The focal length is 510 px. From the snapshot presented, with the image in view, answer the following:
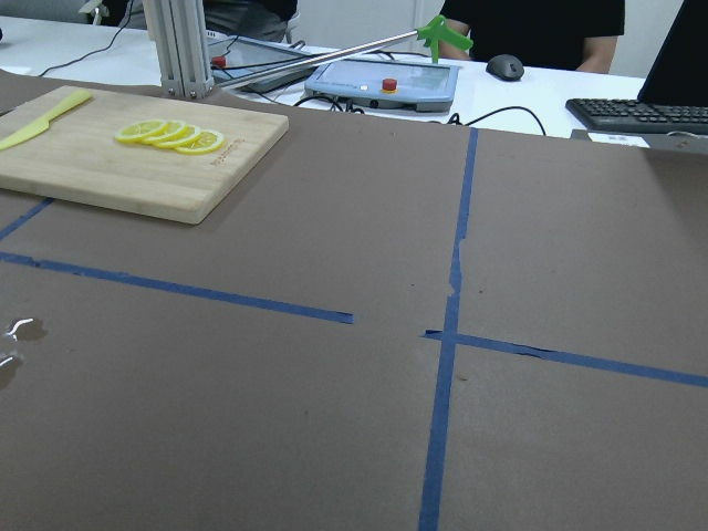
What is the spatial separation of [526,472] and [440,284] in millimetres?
167

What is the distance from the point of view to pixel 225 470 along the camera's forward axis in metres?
0.283

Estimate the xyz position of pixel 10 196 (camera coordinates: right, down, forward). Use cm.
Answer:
(-34.0, -6.7, 50.3)

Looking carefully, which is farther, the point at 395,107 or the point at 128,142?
the point at 395,107

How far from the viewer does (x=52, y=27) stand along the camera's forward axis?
4.633 ft

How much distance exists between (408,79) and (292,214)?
678mm

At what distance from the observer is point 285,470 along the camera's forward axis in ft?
0.932

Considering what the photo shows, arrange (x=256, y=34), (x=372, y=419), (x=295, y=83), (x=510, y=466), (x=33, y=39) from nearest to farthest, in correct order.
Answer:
(x=510, y=466) < (x=372, y=419) < (x=295, y=83) < (x=33, y=39) < (x=256, y=34)

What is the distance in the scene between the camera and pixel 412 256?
450mm

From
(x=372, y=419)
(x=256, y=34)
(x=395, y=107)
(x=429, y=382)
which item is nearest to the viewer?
(x=372, y=419)

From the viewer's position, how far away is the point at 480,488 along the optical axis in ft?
0.918

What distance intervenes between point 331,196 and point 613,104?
2.525 feet

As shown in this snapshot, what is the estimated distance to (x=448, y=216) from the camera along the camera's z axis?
19.84 inches

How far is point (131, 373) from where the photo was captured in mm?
334

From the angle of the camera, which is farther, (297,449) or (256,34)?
(256,34)

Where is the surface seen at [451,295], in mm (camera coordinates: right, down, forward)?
(77, 26, 408)

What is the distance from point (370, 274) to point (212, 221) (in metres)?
0.164

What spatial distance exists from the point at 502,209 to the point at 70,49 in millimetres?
1215

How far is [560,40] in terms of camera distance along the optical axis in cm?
144.7

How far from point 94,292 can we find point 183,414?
147 millimetres

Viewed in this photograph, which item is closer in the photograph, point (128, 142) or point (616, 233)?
point (616, 233)

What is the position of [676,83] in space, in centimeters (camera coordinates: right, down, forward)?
(41.2, -23.1, 65.3)

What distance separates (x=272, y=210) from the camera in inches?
19.67
